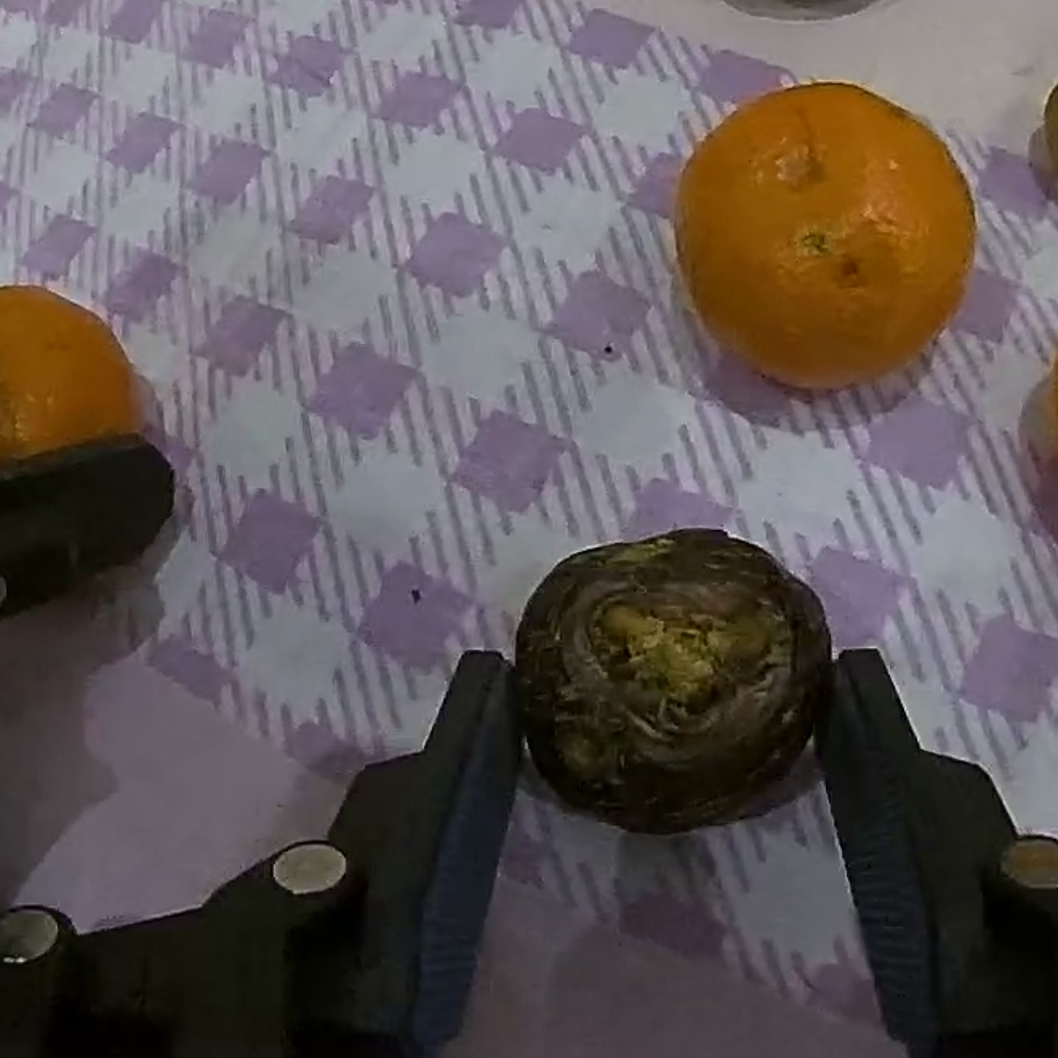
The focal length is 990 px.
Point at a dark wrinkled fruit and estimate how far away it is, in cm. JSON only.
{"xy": [669, 703], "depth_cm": 10.5}
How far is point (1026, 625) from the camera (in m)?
0.129
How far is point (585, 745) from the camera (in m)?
0.107
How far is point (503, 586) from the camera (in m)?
0.134
